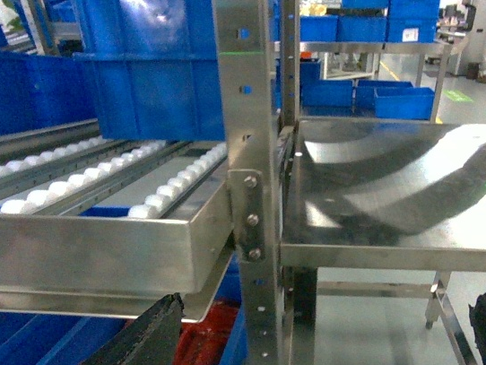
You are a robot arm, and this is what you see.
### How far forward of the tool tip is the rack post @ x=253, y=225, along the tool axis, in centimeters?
29.1 centimetres

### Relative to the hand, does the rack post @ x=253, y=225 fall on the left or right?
Left

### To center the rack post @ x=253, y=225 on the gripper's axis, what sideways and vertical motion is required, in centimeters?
5.7 centimetres to the left and 14.6 centimetres down

